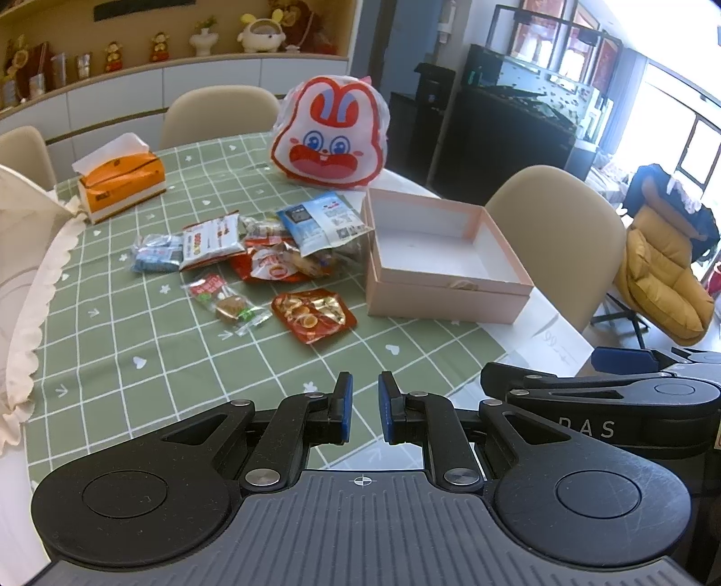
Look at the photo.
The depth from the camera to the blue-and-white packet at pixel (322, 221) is 0.41 metres.
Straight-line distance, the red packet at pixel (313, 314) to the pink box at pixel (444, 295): 0.15 metres.
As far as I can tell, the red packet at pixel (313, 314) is 0.35 metres from the camera.
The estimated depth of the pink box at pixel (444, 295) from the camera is 0.37 metres.
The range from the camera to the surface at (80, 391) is 0.24 metres.
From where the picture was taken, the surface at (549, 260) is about 0.72 metres away.
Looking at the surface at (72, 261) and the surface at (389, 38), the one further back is the surface at (389, 38).
